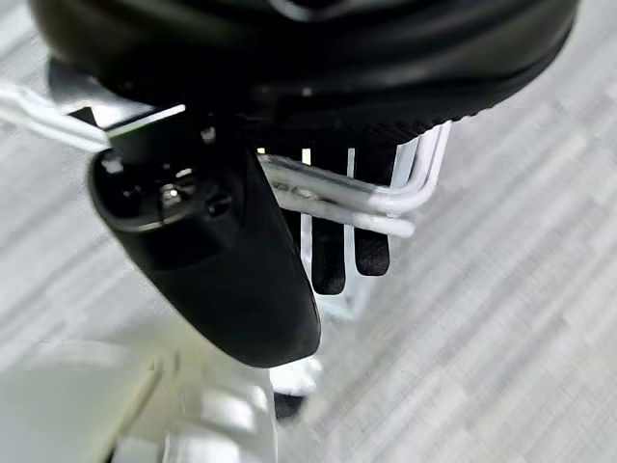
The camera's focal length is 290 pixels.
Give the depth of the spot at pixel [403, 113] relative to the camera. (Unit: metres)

0.053 m

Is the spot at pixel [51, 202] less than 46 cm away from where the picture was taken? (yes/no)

no

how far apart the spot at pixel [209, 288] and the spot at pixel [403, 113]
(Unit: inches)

2.0 in

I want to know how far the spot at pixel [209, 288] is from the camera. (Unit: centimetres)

5.8 cm

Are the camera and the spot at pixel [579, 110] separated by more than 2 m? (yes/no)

no

